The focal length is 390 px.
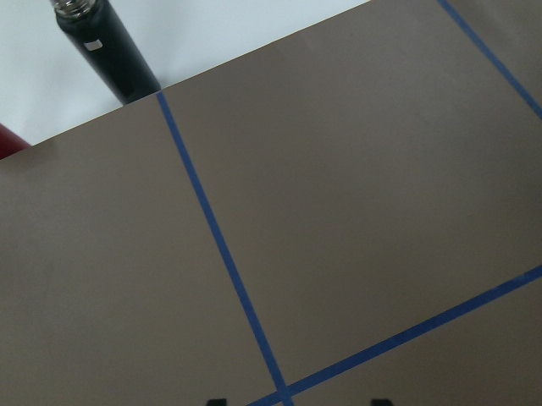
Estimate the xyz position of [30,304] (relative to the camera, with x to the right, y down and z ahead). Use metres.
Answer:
(-0.271, 0.111, 0.441)

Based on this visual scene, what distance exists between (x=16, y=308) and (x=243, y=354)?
0.264 m

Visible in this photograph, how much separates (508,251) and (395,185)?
132mm

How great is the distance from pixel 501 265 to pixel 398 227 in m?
0.108

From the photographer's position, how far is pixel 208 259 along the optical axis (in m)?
0.437

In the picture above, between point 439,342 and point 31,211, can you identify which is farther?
point 31,211

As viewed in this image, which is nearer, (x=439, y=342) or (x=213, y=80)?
(x=439, y=342)

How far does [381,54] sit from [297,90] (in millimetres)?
118

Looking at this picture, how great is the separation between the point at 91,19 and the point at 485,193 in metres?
0.495

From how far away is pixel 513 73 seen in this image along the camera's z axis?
0.477m

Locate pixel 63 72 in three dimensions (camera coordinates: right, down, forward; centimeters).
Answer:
(-31.7, -20.4, 60.0)

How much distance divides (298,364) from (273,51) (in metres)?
0.390

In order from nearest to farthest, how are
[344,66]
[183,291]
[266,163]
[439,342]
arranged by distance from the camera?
[439,342], [183,291], [266,163], [344,66]

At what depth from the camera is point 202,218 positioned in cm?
45.5

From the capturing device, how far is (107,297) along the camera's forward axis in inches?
17.12

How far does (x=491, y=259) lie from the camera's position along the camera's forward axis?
0.405 metres

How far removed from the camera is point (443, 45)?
502 millimetres

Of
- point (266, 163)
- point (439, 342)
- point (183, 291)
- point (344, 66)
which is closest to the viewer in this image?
point (439, 342)

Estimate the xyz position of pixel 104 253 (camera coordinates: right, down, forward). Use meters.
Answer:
(-0.192, 0.055, 0.453)

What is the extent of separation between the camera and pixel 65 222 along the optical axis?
1.546 feet

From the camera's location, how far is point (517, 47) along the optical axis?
48.9cm

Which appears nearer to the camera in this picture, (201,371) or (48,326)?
(201,371)

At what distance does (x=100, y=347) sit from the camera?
0.417 metres
